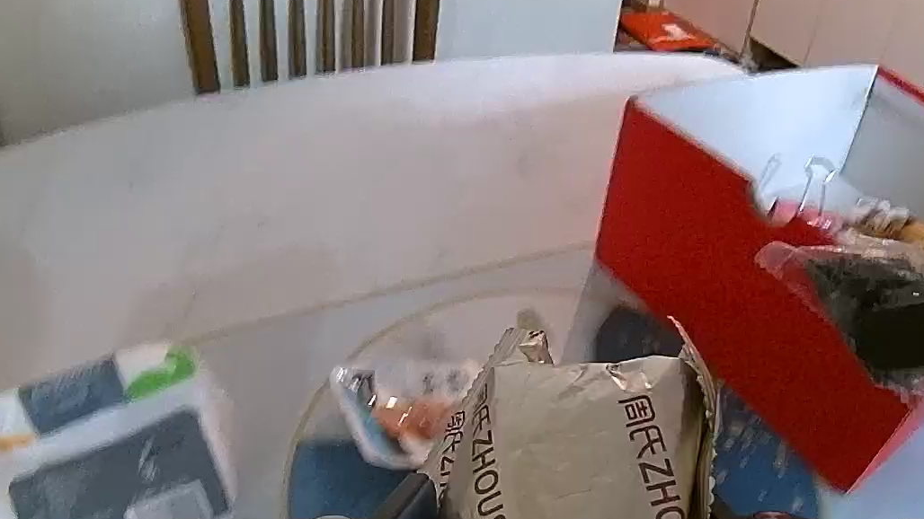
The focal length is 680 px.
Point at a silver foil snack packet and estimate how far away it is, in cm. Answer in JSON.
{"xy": [571, 475], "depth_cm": 12.4}
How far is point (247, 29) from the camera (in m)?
1.033
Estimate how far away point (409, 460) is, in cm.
26.8
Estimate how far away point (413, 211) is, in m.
0.428
